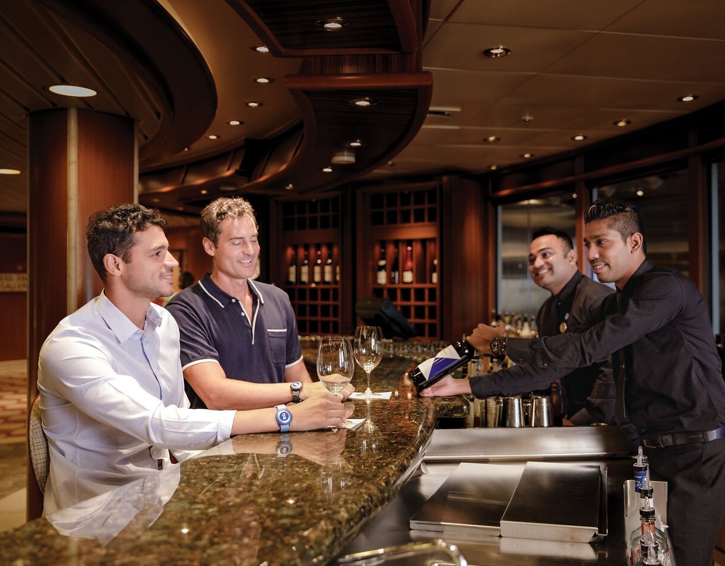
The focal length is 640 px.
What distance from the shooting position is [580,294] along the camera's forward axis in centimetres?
318

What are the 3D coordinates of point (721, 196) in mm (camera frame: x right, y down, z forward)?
(3000, -724, 5308)

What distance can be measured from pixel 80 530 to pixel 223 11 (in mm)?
3012

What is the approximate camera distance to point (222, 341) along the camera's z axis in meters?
2.40

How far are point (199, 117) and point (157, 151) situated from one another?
146cm

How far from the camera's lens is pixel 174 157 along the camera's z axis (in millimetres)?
7441

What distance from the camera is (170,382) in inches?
82.4

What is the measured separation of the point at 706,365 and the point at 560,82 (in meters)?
2.75

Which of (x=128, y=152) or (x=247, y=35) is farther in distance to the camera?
(x=128, y=152)

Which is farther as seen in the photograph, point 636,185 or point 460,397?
point 636,185

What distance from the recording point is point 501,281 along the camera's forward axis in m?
8.32

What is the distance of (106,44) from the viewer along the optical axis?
2972 millimetres

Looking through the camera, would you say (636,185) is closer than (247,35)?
No

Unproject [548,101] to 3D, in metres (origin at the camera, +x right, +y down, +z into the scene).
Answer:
(1.44, -1.40, 4.90)

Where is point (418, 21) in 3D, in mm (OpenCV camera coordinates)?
(265, -1231, 2992)

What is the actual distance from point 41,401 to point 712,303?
5251mm

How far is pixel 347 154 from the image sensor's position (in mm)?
5241

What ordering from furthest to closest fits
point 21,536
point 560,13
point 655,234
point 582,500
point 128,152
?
point 655,234
point 128,152
point 560,13
point 582,500
point 21,536

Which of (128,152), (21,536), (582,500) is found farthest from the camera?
(128,152)

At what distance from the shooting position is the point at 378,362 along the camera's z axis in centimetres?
222

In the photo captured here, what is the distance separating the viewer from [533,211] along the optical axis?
25.8 ft

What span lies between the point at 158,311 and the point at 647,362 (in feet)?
5.71

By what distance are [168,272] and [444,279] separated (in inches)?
253
